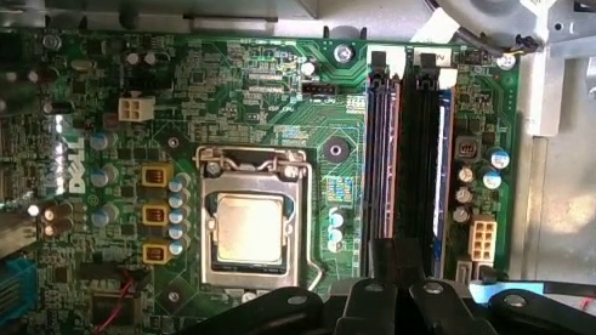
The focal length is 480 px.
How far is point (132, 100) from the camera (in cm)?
20.7
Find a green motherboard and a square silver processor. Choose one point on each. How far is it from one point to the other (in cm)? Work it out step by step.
Green motherboard: at (211, 169), depth ~ 22.0 cm
Square silver processor: at (249, 220), depth ~ 21.8 cm
Offset in the image plane ~ 2.9 cm
Depth offset = 22.0 - 21.8 = 0.2 cm
Total distance = sqrt(offset in the image plane**2 + depth offset**2) = sqrt(2.9**2 + 0.2**2) = 2.9 cm
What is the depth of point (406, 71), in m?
0.205
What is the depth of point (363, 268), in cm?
21.8
